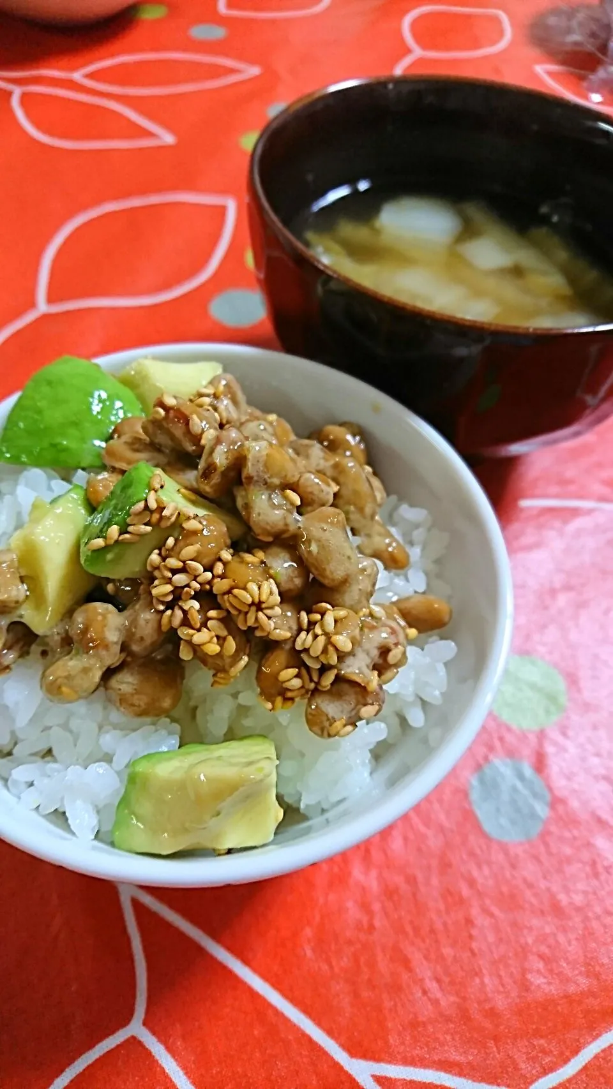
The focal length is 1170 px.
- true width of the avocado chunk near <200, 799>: 0.021 meters
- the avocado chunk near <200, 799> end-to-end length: 0.033 meters
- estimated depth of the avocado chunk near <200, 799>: 0.228 meters
